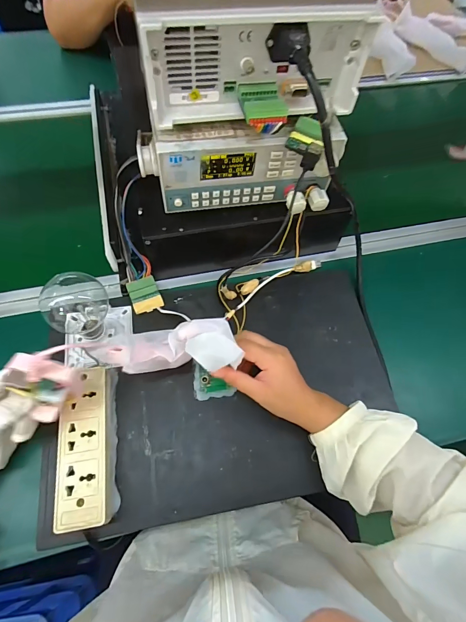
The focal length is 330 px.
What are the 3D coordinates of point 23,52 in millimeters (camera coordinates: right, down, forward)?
(-552, -678, 869)

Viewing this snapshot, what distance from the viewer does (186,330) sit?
0.382m

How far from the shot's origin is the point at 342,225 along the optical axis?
524 mm

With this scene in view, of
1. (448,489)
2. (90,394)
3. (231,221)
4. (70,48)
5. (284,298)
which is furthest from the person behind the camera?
(70,48)

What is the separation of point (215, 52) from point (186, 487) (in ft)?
1.485

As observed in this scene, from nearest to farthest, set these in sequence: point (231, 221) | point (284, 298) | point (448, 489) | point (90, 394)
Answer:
point (448, 489), point (90, 394), point (231, 221), point (284, 298)

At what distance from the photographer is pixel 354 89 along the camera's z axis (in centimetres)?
34.3

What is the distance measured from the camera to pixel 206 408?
1.388 feet

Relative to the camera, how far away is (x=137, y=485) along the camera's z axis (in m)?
0.380

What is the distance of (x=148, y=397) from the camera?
1.395ft

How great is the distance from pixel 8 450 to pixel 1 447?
0.014 metres

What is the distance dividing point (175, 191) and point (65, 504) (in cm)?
36.2

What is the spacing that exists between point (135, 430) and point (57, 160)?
32.83 inches

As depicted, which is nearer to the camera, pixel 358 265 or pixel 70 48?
pixel 358 265

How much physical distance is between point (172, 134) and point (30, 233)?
2.328ft

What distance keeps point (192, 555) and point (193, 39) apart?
0.574 meters

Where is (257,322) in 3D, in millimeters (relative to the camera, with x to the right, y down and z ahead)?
(35, 16, 473)

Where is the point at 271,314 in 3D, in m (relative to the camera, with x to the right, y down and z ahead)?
(0.057, 0.005, 0.484)

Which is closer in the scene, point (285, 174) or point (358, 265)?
point (285, 174)

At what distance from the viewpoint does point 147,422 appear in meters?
0.413

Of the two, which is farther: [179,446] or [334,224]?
[334,224]

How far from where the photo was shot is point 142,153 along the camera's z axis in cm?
38.2

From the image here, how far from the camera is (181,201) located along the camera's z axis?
1.326 ft
